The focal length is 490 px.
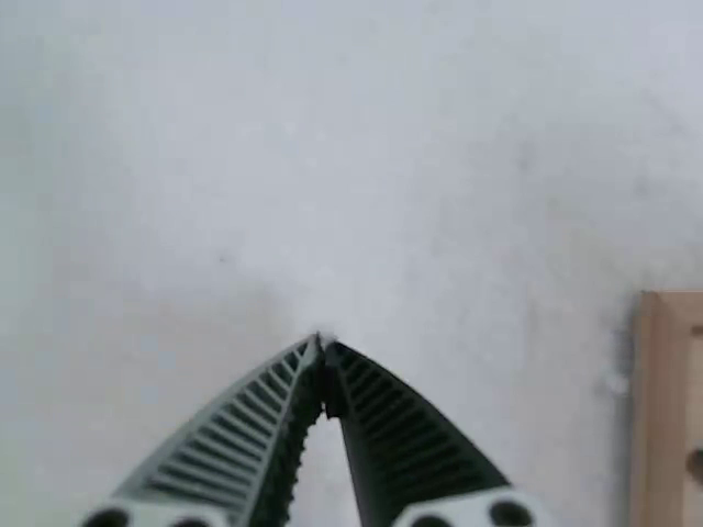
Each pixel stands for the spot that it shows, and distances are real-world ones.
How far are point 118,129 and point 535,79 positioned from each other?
0.12 meters

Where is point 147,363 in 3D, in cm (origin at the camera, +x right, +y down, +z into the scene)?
(-6.0, 3.0, 14.7)

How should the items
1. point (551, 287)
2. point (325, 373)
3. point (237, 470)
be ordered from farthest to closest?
point (551, 287)
point (325, 373)
point (237, 470)

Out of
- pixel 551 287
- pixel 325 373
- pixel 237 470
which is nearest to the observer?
pixel 237 470

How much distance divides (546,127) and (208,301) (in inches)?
4.29

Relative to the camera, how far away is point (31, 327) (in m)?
0.15

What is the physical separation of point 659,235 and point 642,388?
42 mm

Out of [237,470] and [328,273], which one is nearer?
[237,470]

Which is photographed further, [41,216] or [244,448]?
[41,216]

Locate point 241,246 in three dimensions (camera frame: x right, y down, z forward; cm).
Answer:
(-3.2, -0.5, 14.5)

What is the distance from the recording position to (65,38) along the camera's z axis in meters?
0.15

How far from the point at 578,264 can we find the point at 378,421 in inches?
3.09

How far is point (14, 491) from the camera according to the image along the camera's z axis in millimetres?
151

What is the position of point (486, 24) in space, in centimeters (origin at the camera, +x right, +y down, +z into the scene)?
(3.8, -6.8, 14.1)

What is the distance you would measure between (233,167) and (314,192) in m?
0.03

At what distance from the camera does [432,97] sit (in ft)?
0.47

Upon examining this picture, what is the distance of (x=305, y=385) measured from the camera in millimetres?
110

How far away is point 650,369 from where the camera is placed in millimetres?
134

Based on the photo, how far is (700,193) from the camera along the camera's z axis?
0.453 feet

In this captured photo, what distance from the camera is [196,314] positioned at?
146mm

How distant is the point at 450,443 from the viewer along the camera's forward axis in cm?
9.2

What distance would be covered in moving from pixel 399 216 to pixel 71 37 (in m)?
0.11

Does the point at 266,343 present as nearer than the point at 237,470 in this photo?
No
